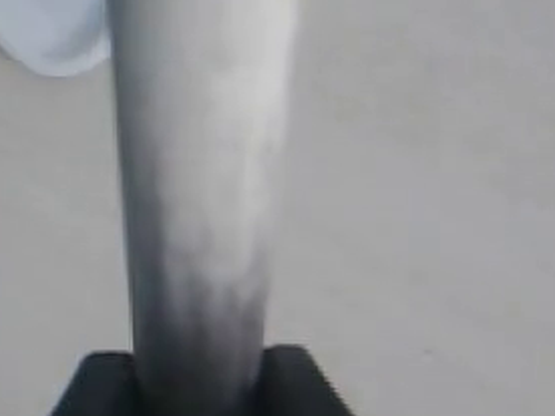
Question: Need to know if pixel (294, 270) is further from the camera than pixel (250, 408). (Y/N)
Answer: Y.

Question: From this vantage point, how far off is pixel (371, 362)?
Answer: 33.6 cm.

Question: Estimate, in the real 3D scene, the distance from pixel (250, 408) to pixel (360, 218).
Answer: 22.5 cm.

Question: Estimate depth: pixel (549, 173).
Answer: 31.4 cm.

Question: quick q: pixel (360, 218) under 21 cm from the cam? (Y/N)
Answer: N.

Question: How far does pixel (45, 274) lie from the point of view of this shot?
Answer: 38.3 cm.

